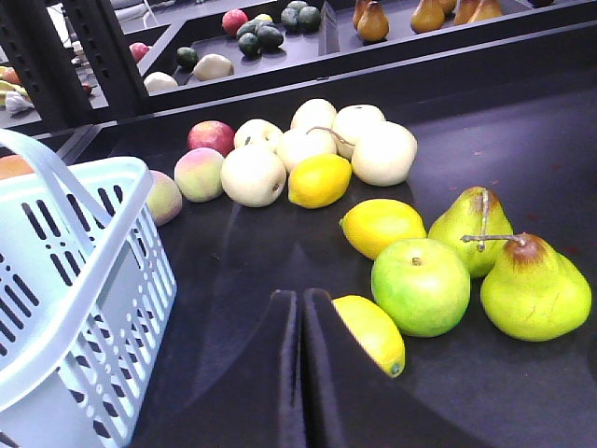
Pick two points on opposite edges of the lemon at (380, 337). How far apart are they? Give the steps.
Actual size ~ 7.0 cm
Endpoints: (347, 296), (404, 367)
Size in pixels = sqrt((404 - 347)**2 + (367 - 296)**2) = 91 px
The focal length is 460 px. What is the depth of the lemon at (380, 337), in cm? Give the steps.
Distance from the camera = focal length * actual size / size in pixels = 460 * 7.0 / 91 = 35.4 cm
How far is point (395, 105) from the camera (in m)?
0.799
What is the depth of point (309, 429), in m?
0.101
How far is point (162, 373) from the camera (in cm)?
42.3
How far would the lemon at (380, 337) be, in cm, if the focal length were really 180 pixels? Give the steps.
Distance from the camera = focal length * actual size / size in pixels = 180 * 7.0 / 91 = 13.8 cm
